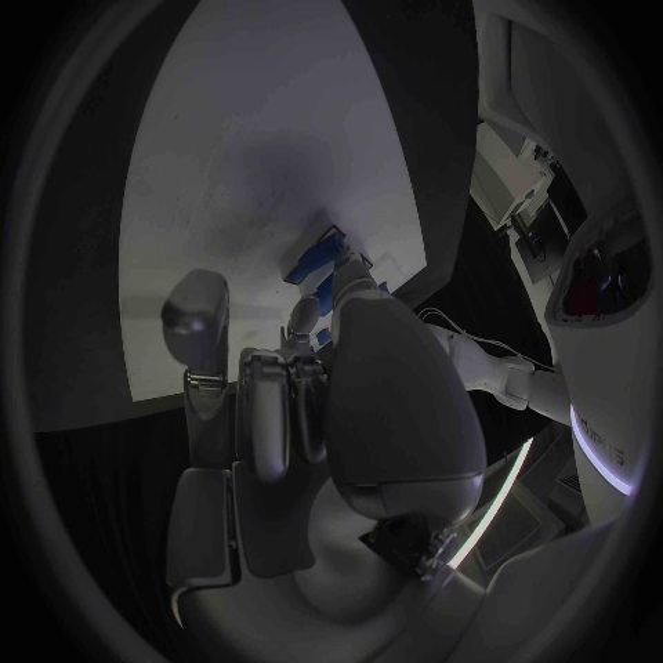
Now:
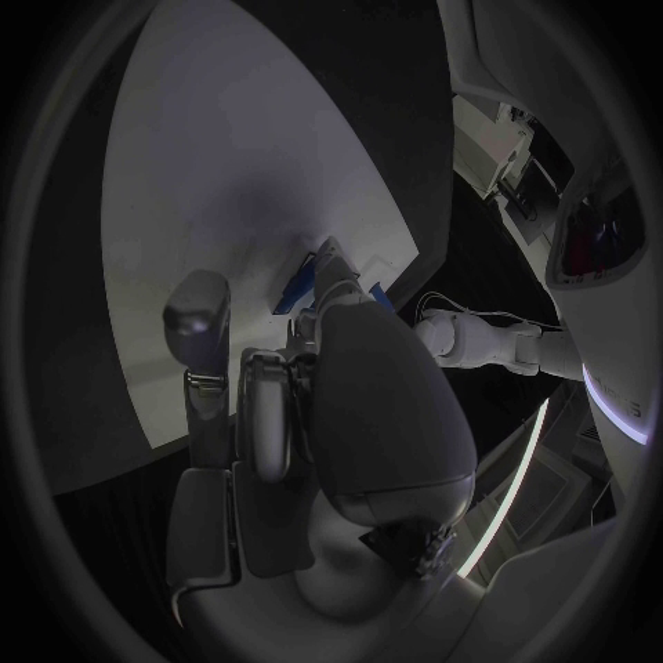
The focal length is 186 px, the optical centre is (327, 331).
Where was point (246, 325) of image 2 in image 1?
[254, 289]
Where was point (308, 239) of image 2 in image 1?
[332, 214]
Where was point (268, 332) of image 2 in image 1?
[275, 302]
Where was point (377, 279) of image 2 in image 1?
[385, 278]
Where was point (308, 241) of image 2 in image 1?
[332, 215]
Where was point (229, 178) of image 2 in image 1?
[272, 132]
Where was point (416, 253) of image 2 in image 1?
[424, 264]
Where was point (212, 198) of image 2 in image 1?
[251, 145]
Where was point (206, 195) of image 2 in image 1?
[246, 141]
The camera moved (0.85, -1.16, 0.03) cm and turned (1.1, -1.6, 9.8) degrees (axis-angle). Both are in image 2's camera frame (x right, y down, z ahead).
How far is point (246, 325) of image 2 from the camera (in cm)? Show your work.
Same point in image 1: (254, 289)
Lens distortion: too large to triangulate
Depth: about 15.6 cm
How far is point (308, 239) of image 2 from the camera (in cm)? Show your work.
Same point in image 1: (332, 214)
Lens distortion: too large to triangulate
Depth: about 13.2 cm
